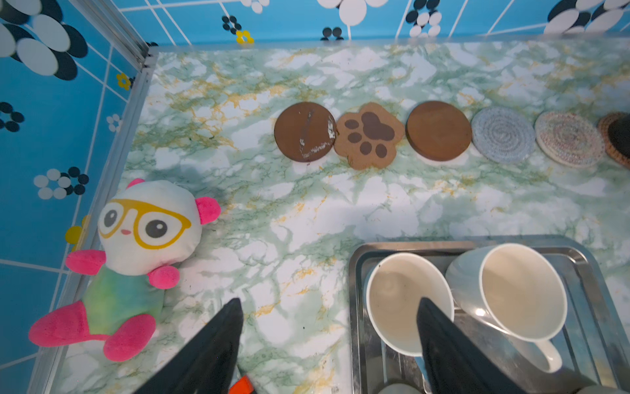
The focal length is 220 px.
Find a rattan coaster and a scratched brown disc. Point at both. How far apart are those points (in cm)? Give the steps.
Rattan coaster: at (567, 137), depth: about 37.9 cm
Scratched brown disc: at (305, 130), depth: about 39.5 cm
Gap in the image plane: about 45.3 cm
Depth gap = 39.5 - 37.9 = 1.6 cm
Straight-line distance = sqrt(gap in the image plane^2 + depth gap^2) = sqrt(45.3^2 + 1.6^2) = 45.3 cm
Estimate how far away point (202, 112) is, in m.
0.431
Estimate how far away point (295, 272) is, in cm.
32.9
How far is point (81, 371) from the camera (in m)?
0.299
